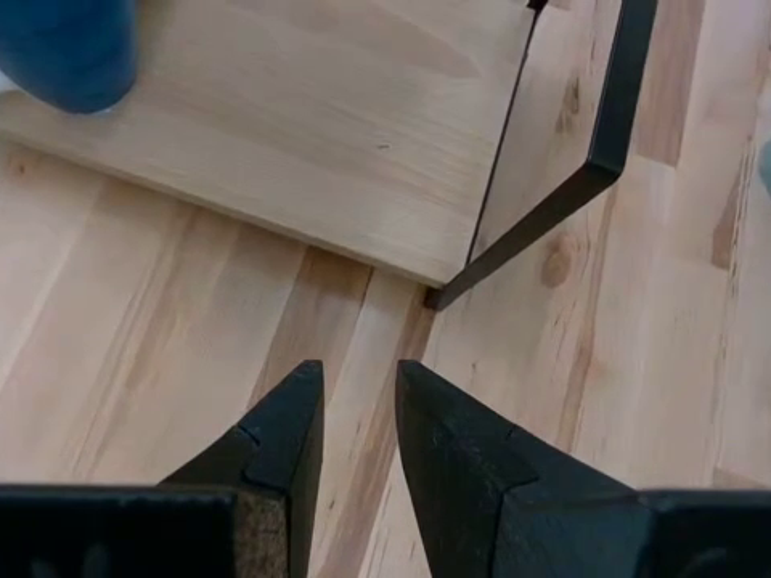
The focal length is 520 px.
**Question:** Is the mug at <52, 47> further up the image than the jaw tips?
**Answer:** yes

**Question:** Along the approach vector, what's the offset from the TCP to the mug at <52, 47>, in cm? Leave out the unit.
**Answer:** 16.6

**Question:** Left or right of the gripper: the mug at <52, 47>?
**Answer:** left

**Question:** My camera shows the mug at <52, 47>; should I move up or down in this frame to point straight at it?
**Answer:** up

